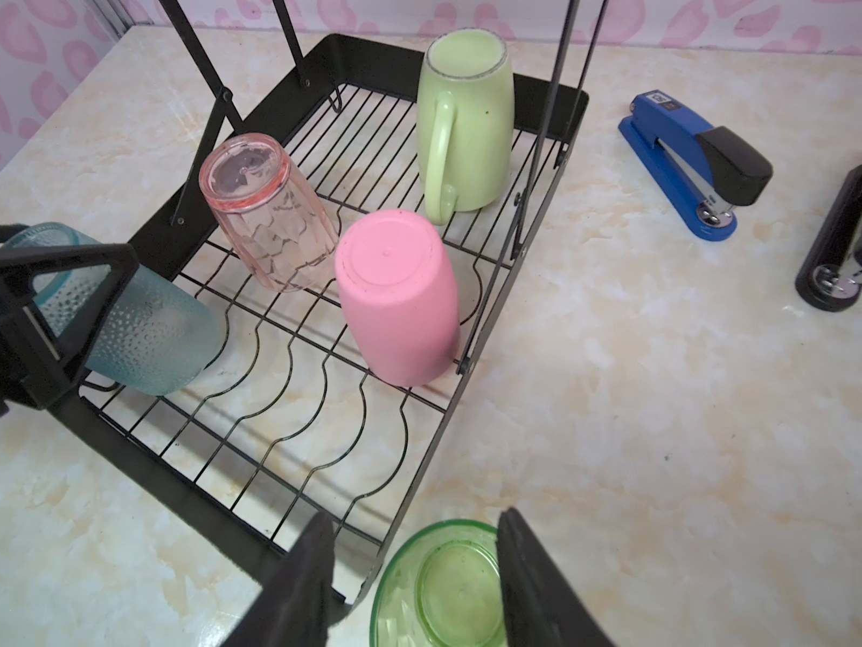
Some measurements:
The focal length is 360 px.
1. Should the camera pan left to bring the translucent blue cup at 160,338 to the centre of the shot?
yes
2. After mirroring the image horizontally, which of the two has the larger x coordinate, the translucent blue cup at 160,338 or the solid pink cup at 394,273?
the translucent blue cup
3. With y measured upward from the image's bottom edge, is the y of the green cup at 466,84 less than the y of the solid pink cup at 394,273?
no
